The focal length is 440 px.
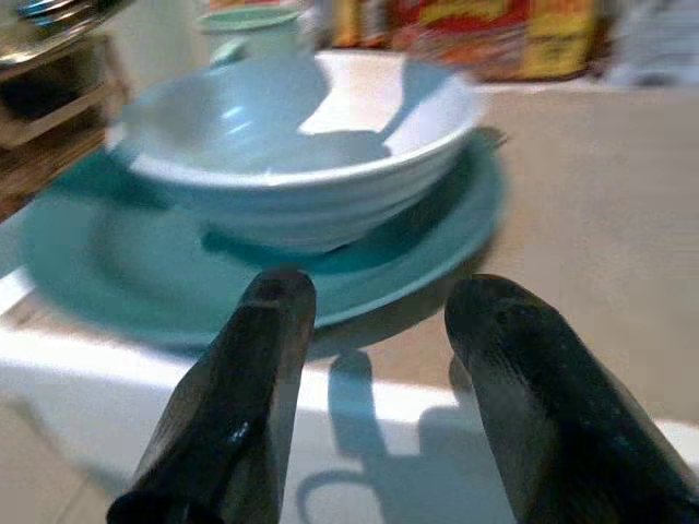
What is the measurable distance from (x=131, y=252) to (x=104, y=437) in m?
0.082

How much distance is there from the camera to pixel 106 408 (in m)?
0.175

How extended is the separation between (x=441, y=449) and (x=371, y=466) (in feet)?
0.100

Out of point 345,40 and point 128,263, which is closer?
point 128,263

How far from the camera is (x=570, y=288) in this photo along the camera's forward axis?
190 millimetres

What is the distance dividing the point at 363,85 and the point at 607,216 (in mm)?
145

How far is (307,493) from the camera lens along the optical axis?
0.626 feet

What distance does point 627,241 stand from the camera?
0.691 ft

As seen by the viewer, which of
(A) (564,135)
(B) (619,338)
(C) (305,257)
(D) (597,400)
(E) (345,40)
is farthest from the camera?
(E) (345,40)

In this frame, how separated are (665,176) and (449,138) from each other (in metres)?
0.177

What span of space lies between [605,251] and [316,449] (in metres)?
0.156

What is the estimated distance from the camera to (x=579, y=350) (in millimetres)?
69

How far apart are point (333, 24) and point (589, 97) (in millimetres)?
254

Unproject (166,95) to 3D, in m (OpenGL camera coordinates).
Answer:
(-0.092, 0.081, -0.223)

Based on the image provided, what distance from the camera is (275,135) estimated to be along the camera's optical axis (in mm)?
247

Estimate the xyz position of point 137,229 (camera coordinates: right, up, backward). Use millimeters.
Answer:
(-108, 13, -225)

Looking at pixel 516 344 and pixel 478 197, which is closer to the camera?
pixel 516 344

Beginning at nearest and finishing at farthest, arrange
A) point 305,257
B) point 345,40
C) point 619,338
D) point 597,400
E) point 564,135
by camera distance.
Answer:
point 597,400, point 619,338, point 305,257, point 564,135, point 345,40

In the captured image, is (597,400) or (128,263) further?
(128,263)

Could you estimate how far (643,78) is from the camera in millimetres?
368

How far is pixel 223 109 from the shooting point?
0.239m

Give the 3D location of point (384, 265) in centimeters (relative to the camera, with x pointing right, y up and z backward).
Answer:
(1.5, -0.4, -18.7)

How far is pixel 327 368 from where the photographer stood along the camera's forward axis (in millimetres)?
168
